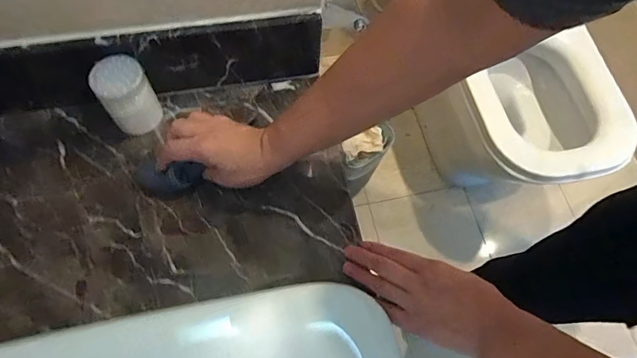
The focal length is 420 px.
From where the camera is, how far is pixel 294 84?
0.575 meters

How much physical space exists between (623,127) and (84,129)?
952mm

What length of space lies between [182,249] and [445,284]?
0.937ft

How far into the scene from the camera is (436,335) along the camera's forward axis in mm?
387

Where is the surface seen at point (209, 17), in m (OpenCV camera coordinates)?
(-0.127, -0.188, 0.483)

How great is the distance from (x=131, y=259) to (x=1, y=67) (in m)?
0.270

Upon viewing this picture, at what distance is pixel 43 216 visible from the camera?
479 millimetres

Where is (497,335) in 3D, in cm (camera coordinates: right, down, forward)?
(15.2, 13.3, 35.2)

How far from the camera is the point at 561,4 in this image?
0.242 metres

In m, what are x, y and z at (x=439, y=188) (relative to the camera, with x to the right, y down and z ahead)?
(0.362, 0.030, 1.246)

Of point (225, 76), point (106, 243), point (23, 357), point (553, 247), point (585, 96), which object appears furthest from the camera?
point (585, 96)

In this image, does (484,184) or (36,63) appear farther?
(484,184)

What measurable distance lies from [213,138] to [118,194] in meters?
0.142

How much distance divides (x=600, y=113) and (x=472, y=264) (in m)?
0.522

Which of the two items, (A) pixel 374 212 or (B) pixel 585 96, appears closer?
(B) pixel 585 96

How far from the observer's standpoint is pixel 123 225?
0.477 metres

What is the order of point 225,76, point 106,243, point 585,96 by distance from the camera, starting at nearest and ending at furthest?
point 106,243 → point 225,76 → point 585,96

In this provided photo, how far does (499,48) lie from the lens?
1.002 ft

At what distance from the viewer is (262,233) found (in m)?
0.483

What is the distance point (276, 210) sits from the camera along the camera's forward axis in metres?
0.497

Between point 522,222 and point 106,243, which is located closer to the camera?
point 106,243

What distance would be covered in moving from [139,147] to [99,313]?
0.198 m

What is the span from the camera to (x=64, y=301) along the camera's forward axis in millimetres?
438
